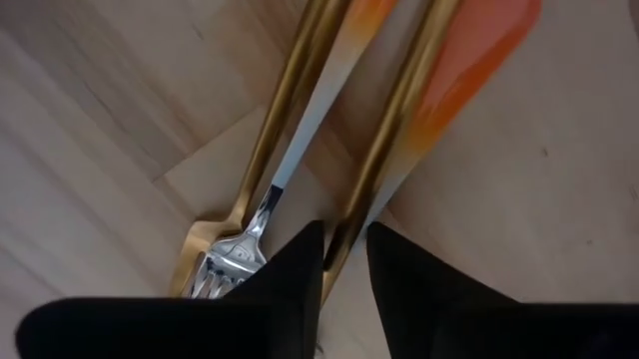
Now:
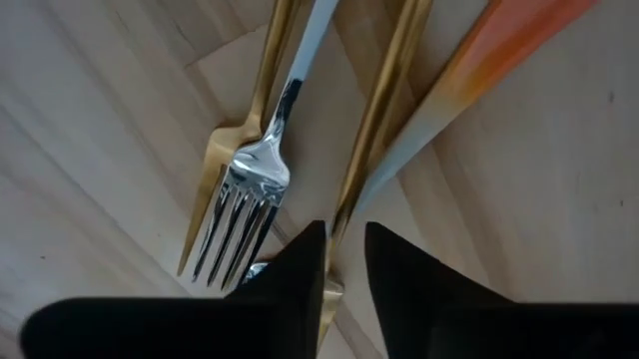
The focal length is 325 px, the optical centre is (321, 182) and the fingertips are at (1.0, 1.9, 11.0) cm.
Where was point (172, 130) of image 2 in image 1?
[149, 233]
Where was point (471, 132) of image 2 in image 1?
[426, 198]
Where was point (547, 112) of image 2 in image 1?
[490, 171]
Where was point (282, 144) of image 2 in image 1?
[262, 236]
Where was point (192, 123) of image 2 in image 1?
[167, 224]
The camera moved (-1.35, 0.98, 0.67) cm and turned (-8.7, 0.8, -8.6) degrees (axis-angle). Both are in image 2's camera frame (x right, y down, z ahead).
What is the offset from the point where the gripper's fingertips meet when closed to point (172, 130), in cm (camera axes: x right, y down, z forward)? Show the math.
Match in image 1: (149, 233)
Lens distortion: small
With the camera's turn undone = (149, 233) rotated by (8.7, -0.8, 8.6) degrees = (142, 157)
Disparity in x = 142 − 172 = -30 px
Pixels from centre = 142 − 321 = -179 px
Depth = (focal length × move right − pixels from centre × move ahead) ÷ disparity = (325 × (-1.35) − (-179) × 0.67) ÷ (-30) = (-438.75 − (-119.93)) ÷ (-30) = -318.82 ÷ (-30) = 10.6 cm
Right of the camera = (x − centre x) × depth ÷ focal length = (172 − 321) × 10.6 ÷ 325 = -4.9 cm
Down from the camera = (y − centre y) × depth ÷ focal length = (130 − 182) × 10.6 ÷ 325 = -1.7 cm
From the fingertips = (right, down, depth) − fingertips = (-4.9, -1.7, 10.6) − (1.0, 1.9, 11.0) = (-5.9, -3.6, -0.4) cm
Is that point where the fingertips would close? no
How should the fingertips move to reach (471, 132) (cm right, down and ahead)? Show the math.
Match in image 1: (426, 198)
Lens distortion: small
With the camera's turn undone = (426, 198) rotated by (8.7, -0.8, 8.6) degrees = (421, 164)
Disparity in x = 421 − 471 = -50 px
Pixels from centre = 421 − 321 = 100 px
Depth = (focal length × move right − pixels from centre × move ahead) ÷ disparity = (325 × (-1.35) − 100 × 0.67) ÷ (-50) = (-438.75 − 67) ÷ (-50) = -505.75 ÷ (-50) = 10.1 cm
Right of the camera = (x − centre x) × depth ÷ focal length = (471 − 321) × 10.1 ÷ 325 = 4.7 cm
Down from the camera = (y − centre y) × depth ÷ focal length = (132 − 182) × 10.1 ÷ 325 = -1.6 cm
From the fingertips = (right, down, depth) − fingertips = (4.7, -1.6, 10.1) − (1.0, 1.9, 11.0) = (3.7, -3.5, -0.9) cm
Is that point where the fingertips would close? no
